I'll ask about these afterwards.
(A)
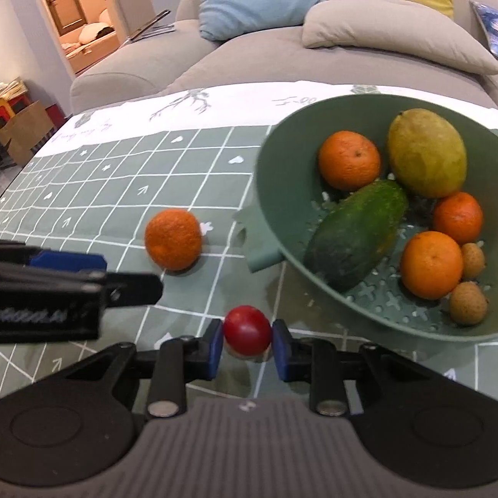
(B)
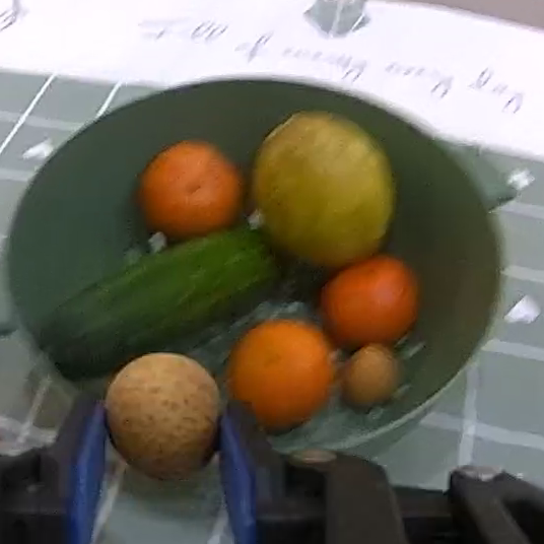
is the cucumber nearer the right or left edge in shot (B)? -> Left.
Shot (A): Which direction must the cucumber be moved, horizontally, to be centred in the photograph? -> Left.
